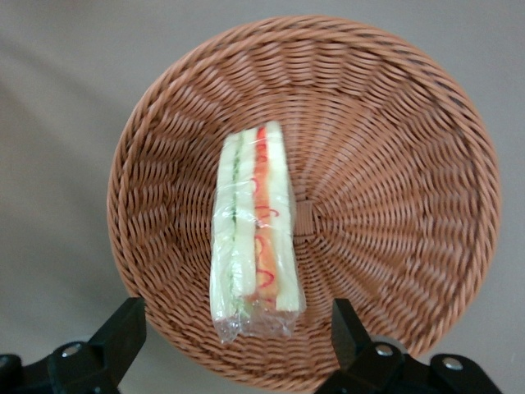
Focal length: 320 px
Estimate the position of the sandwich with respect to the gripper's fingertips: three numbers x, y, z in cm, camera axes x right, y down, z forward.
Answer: (0.5, -3.7, 3.3)
